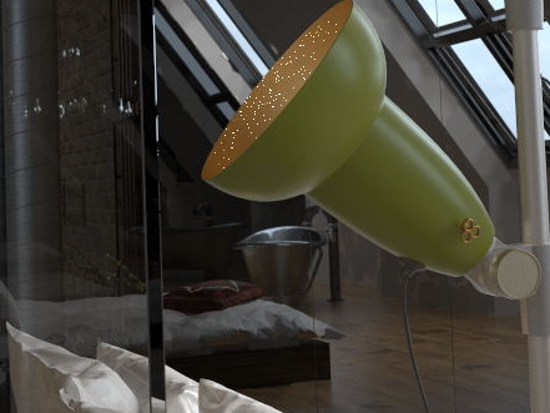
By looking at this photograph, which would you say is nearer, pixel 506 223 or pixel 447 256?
pixel 447 256

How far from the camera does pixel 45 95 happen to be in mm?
1005

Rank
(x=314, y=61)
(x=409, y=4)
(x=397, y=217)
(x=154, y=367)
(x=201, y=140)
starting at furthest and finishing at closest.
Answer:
(x=409, y=4), (x=201, y=140), (x=314, y=61), (x=397, y=217), (x=154, y=367)

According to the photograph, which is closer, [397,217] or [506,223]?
[397,217]

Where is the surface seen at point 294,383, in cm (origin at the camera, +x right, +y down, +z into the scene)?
(9, 73, 470)

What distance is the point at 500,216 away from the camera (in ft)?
16.6

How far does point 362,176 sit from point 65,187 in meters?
0.25

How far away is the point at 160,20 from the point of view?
4.48 m

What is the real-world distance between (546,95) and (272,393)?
1880 mm

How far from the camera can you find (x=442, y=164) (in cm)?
86

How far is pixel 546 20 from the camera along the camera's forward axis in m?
5.13

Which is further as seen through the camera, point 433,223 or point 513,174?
point 513,174

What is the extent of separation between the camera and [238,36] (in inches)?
181

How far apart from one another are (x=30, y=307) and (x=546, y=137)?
4307mm

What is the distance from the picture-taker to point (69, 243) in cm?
91

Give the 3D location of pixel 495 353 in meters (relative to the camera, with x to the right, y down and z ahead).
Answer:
(1.00, 0.66, 5.04)

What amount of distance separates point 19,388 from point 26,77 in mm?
342

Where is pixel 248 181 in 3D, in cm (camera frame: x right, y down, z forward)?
(-2, -2, 81)

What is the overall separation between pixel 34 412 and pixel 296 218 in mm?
3594

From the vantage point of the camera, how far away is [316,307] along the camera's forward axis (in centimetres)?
474

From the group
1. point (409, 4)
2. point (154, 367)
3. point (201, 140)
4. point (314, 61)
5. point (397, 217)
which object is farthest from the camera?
point (409, 4)

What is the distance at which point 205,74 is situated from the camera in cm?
455

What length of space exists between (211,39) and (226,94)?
236mm
